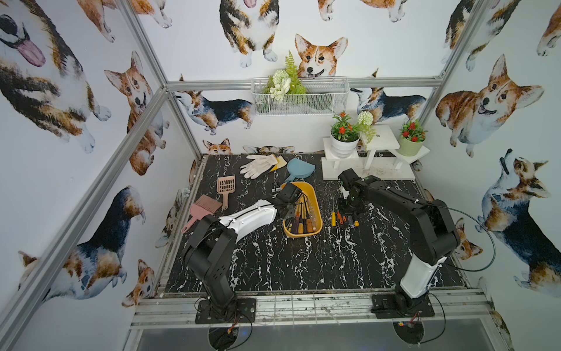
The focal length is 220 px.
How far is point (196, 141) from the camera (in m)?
1.198
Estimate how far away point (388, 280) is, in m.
0.817
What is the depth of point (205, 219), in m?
0.495
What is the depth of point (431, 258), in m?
0.489
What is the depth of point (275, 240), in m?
0.918
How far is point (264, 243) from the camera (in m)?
0.912
